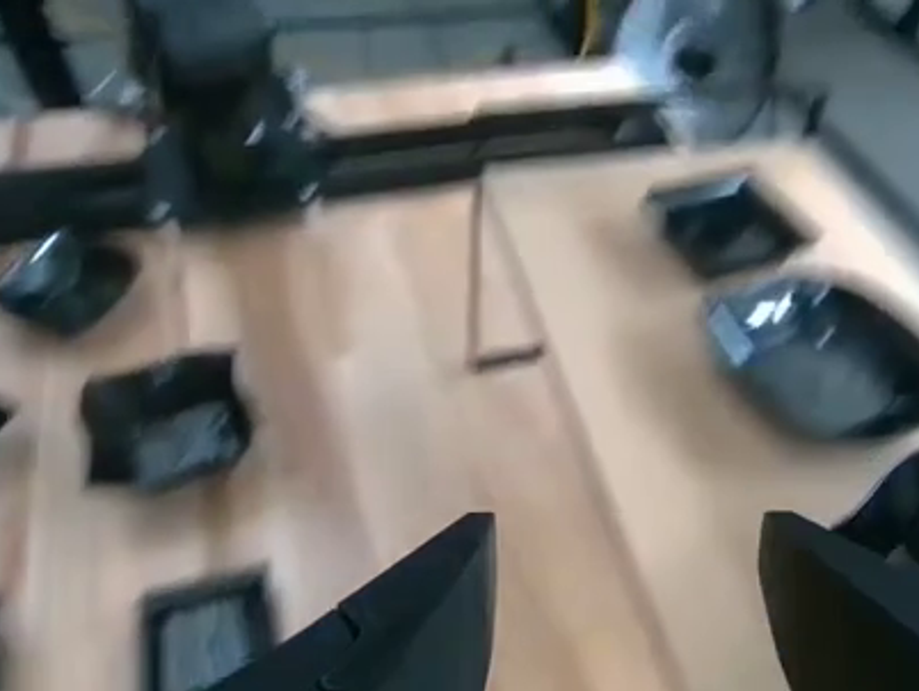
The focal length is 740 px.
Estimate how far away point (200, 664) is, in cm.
35.5
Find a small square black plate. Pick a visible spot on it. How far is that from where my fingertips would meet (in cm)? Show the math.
Where the fingertips would meet: pixel (640, 538), depth ≈ 10.9 cm
Small square black plate: pixel (206, 625), depth ≈ 36.7 cm
Ahead = object depth − fingertip depth = 36.7 − 10.9 = 25.8 cm
Right of the fingertips ≈ -19.1 cm
Down from the fingertips ≈ 8.8 cm
Distance = √(ahead² + right² + down²) = √(25.8² + (-19.1)² + 8.8²) = 33.3 cm
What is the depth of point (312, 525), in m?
0.417
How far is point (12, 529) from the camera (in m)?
0.399
